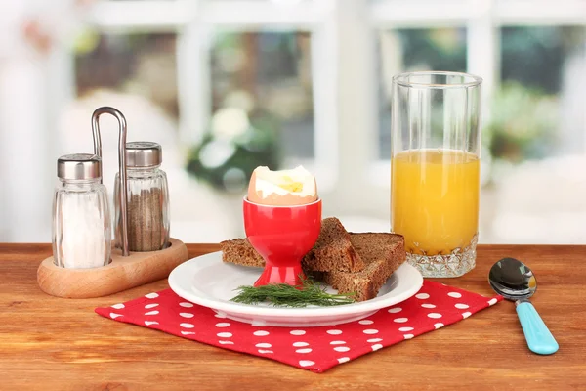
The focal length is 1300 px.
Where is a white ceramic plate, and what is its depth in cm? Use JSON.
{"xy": [228, 278], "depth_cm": 103.0}
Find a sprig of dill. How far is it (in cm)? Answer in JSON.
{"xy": [292, 295], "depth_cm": 95.7}
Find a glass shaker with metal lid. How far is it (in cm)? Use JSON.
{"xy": [80, 213], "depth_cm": 101.3}
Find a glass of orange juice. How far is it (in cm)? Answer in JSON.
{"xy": [436, 169], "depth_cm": 105.5}
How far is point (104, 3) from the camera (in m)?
1.38
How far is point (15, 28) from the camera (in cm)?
138.7
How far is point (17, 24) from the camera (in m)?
1.39
